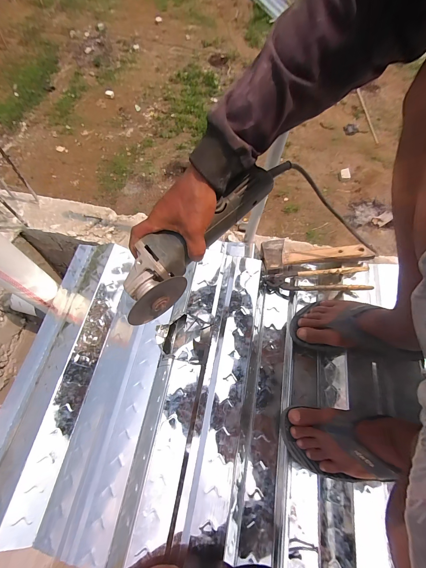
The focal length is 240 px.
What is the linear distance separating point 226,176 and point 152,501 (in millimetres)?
463

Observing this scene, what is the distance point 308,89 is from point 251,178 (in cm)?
10.3

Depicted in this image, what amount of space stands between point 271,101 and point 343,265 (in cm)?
40.9

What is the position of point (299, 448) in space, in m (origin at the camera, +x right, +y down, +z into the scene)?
(0.148, 0.291, 0.388)

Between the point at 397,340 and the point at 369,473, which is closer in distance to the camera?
the point at 369,473

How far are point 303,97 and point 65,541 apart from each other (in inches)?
27.03

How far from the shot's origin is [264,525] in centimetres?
34.8

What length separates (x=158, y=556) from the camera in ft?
0.912

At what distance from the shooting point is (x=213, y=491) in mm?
331

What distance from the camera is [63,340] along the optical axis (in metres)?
0.467

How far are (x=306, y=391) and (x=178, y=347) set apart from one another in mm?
317

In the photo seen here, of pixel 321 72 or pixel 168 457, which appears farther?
pixel 168 457

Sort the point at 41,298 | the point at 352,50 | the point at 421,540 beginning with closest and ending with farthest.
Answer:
the point at 421,540, the point at 352,50, the point at 41,298

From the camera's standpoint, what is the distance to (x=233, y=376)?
0.425m

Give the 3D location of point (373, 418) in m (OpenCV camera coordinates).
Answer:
(0.258, 0.227, 0.381)

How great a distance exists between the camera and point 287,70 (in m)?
0.275

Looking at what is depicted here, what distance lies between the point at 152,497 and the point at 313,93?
0.545 metres

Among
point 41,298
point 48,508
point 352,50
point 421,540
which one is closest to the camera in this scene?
point 421,540

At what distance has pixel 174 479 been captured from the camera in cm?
32.6

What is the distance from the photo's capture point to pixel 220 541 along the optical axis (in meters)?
0.299

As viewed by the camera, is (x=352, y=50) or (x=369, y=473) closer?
(x=352, y=50)

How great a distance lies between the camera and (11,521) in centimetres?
30.2

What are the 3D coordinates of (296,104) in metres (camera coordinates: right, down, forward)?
(0.083, -0.179, 0.293)
